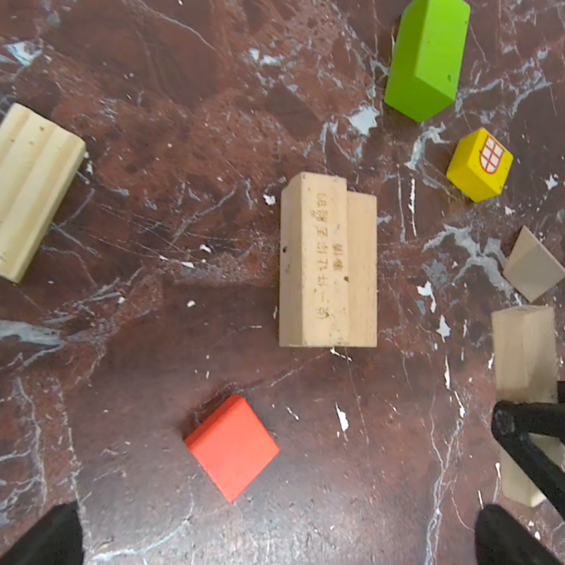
[request] To slide the yellow cube at pixel (480, 162) away from the centre of the photo, which side of it should I push, left or right?
[reply] left
[request] If the red cube at pixel (234, 449) and the yellow cube at pixel (480, 162) were swept leftward together in the camera's view, which of the red cube at pixel (234, 449) or the yellow cube at pixel (480, 162) would be at the back, liable to be bumped from behind?
[reply] the yellow cube
[request] To guard the lime-green bar against a sideways collision with the red cube at pixel (234, 449), on which side of the lime-green bar should a bumper go, left or right?
[reply] left
[request] Placing a thin print of this photo face up on a lightbox and looking down, which side would the lime-green bar appear on: left or right?
[reply] right
